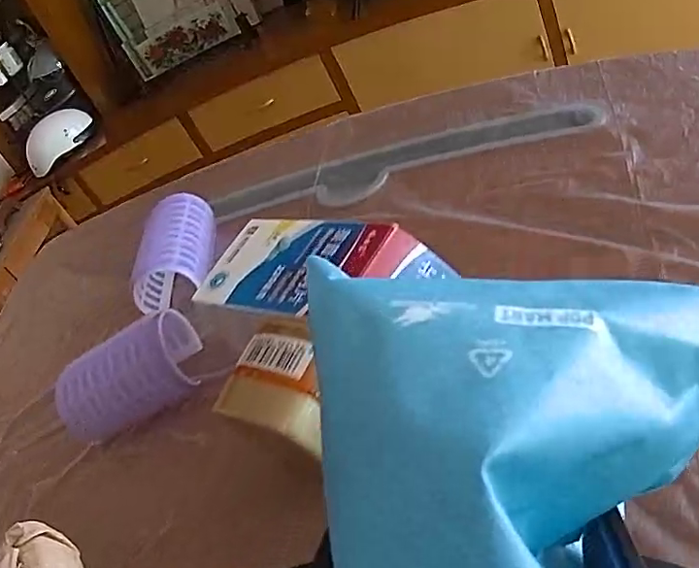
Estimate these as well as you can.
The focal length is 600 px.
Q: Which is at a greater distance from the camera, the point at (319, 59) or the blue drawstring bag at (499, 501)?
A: the point at (319, 59)
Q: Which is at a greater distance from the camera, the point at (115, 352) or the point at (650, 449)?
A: the point at (115, 352)
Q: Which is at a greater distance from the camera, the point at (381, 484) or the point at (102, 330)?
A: the point at (102, 330)
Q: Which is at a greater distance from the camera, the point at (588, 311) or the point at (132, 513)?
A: the point at (132, 513)
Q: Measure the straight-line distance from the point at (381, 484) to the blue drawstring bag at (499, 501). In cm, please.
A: 1.7 cm
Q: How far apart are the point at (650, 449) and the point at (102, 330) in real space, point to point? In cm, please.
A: 32.9 cm
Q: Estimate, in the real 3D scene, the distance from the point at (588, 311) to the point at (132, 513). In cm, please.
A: 21.5 cm
